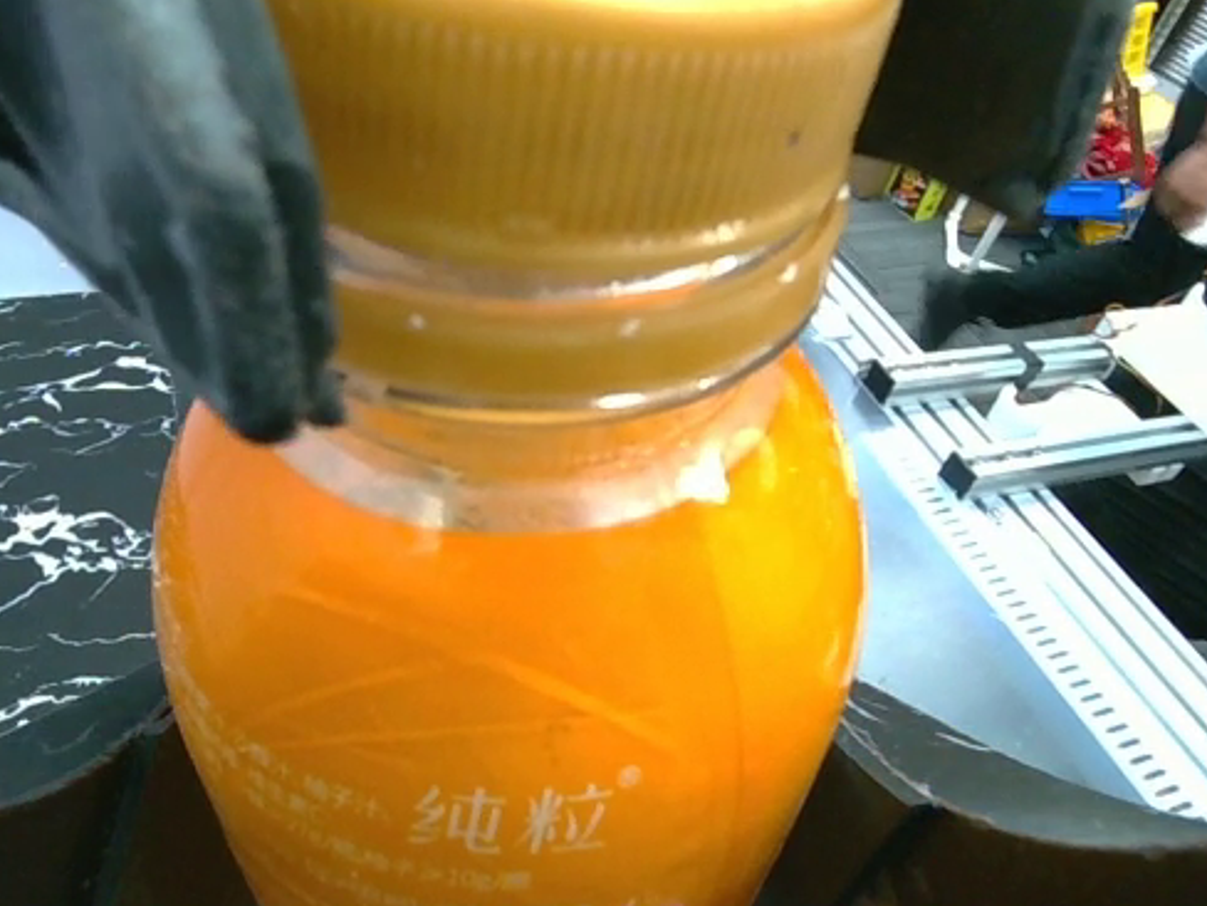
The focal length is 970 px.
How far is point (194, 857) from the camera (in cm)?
9.4
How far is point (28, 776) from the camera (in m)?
0.076
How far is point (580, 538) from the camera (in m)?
0.064
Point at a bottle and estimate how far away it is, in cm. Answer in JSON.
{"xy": [508, 637], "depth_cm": 6.5}
